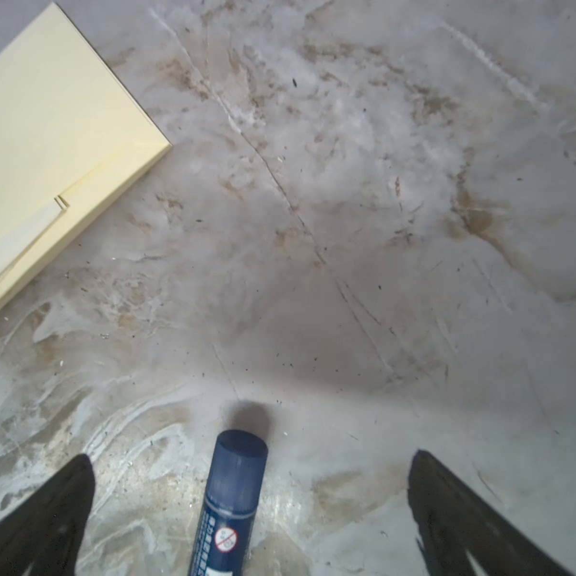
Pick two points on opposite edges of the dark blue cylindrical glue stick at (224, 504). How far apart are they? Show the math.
Actual size ≈ 2.3 cm
Edges: (203, 500), (255, 511)
Size in the image = √((255 - 203)² + (511 - 500)²) = 53 px
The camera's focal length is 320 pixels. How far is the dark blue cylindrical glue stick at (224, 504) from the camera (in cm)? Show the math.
Depth = focal length × actual size / size in the image = 320 × 2.3 / 53 = 13.9 cm
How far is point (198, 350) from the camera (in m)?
0.170
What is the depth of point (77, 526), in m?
0.085
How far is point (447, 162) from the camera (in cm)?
16.5
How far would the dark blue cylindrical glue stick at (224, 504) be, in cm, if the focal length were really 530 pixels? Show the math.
Depth = focal length × actual size / size in the image = 530 × 2.3 / 53 = 23.0 cm
